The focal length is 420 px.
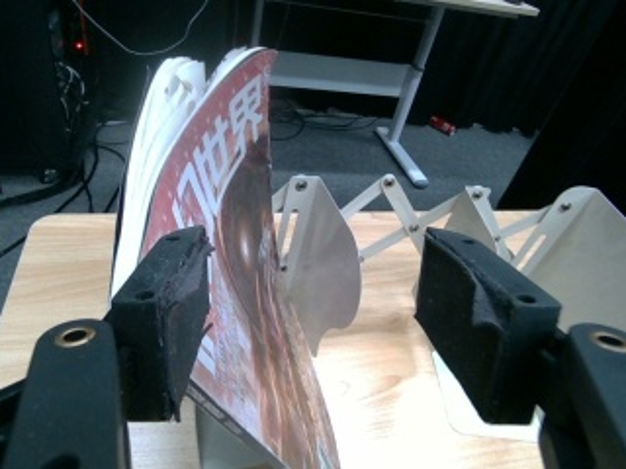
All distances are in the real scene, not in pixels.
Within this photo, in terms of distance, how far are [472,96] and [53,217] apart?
2.439 meters

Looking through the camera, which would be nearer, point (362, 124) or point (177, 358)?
point (177, 358)

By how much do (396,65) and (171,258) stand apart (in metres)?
2.079

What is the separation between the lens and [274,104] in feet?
7.073

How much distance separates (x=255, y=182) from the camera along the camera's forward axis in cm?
27.3

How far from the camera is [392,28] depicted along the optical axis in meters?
1.959

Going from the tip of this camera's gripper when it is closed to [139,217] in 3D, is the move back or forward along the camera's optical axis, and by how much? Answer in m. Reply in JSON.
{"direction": "forward", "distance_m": 0.019}

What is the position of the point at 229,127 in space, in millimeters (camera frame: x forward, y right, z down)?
(218, -44, -56)

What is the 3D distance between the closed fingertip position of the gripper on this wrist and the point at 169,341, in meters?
0.050

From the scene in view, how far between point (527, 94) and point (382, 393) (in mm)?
2652

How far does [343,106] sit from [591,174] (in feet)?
3.997

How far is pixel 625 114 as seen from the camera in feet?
4.505

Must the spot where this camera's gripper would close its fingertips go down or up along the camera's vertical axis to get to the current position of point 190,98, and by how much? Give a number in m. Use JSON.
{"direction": "up", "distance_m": 0.071}

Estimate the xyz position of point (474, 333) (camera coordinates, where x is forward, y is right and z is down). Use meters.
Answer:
(0.081, 0.029, 0.018)

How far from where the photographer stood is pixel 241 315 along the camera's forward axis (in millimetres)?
212

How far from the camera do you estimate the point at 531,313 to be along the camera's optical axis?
70 millimetres

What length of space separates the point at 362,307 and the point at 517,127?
2.648m

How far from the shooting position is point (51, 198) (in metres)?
1.309

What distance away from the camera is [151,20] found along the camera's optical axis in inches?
64.95

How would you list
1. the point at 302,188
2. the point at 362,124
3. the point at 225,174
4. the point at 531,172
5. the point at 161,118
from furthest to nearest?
the point at 362,124, the point at 531,172, the point at 302,188, the point at 225,174, the point at 161,118

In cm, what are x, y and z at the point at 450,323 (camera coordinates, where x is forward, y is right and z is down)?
(9.0, 2.8, 1.8)

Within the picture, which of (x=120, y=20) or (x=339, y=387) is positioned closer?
(x=339, y=387)

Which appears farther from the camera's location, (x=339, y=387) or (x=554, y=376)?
(x=339, y=387)

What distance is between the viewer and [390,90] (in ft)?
6.466

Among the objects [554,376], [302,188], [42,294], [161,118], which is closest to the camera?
[554,376]

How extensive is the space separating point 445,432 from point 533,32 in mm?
2528

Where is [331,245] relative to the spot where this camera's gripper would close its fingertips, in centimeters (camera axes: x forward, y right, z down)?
(19.9, 1.3, 0.1)
